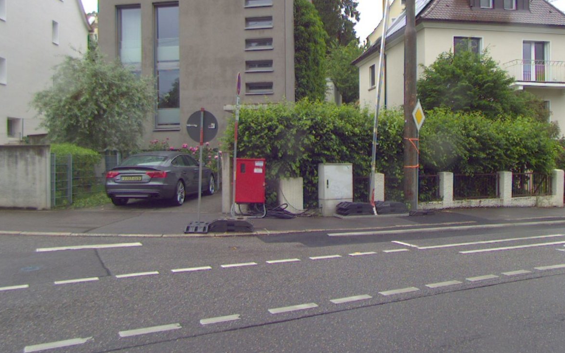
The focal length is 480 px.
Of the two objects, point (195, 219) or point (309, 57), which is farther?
point (309, 57)

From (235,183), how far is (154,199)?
3.42 meters

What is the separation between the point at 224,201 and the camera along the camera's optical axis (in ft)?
37.1

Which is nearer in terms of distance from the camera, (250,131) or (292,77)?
(250,131)

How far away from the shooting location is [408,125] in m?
12.3

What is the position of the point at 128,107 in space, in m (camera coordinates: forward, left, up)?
(15.04, 4.82, 2.08)

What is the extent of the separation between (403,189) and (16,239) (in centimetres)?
882

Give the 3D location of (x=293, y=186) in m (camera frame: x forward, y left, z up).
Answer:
(11.34, -0.26, -0.24)

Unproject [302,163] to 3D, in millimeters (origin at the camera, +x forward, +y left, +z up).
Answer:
(11739, -490, 308)

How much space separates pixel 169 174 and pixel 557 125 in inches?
851

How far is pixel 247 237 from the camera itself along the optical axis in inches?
334

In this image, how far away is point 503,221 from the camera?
35.8 feet

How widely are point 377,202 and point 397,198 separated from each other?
4.61ft

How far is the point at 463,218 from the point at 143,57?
1393 cm

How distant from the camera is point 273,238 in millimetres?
8488

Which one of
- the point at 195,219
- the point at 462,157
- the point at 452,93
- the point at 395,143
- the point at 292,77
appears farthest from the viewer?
the point at 292,77

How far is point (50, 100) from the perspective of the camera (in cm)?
1495

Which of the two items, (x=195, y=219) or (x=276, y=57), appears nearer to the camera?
(x=195, y=219)

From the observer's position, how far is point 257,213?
424 inches

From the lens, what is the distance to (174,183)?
12.4 meters

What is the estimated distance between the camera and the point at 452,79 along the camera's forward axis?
60.9ft

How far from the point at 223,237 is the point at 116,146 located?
9.43 m

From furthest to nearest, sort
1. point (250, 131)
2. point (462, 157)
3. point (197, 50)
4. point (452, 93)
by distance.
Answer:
1. point (197, 50)
2. point (452, 93)
3. point (462, 157)
4. point (250, 131)
